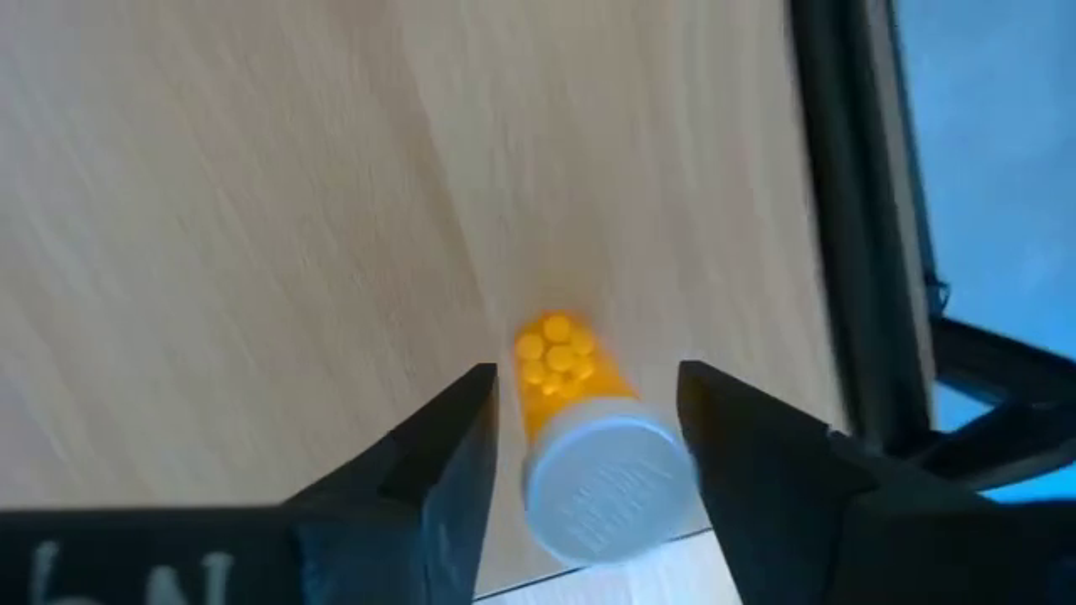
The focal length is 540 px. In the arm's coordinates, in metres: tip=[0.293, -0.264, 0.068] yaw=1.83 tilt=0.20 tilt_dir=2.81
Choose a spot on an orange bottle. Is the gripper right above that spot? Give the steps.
Orange bottle: pixel (579, 439)
Where the gripper would land: (589, 393)
Offset right in the picture ≈ -0.006 m
Offset up in the picture ≈ 0.001 m
Picture right, in the arm's axes = (cos(yaw), sin(yaw)) = (cos(1.83), sin(1.83)) = (-0.256, 0.967)
Picture up, in the arm's axes = (-sin(yaw), cos(yaw)) = (-0.967, -0.256)
Move = offset right × picture right + offset up × picture up = -0.006 × (-0.256, 0.967) + 0.001 × (-0.967, -0.256) = (0.001, -0.006) m
Goal = tip + move = (0.293, -0.264) + (0.001, -0.006) = (0.294, -0.270) m
Distance to move = √(0.001² + (-0.006)²) = 0.006 m
Lined up (within 0.02 m)? 0.006 < 0.02, so yes
